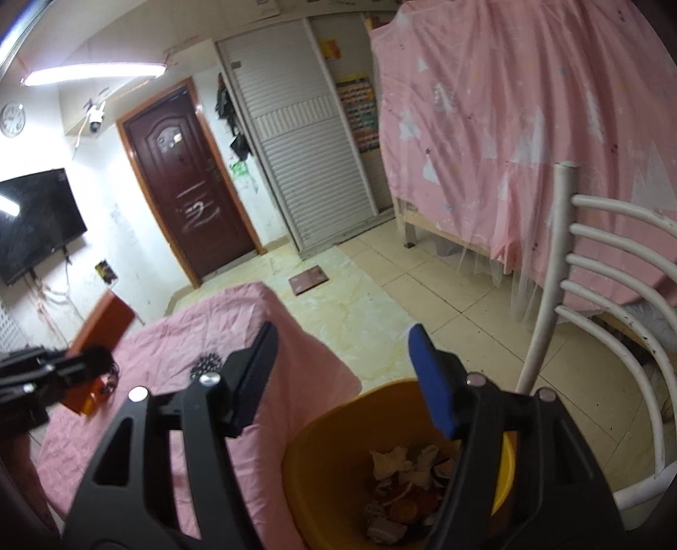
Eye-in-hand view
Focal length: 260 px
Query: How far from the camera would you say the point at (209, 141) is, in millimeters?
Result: 2062 mm
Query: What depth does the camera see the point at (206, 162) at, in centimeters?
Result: 224.4 cm
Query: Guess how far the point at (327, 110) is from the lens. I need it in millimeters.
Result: 1814 mm
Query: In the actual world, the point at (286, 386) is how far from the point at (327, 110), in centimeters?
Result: 207.2 cm
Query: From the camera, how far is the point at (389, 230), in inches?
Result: 85.5 in
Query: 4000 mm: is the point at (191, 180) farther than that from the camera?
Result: No
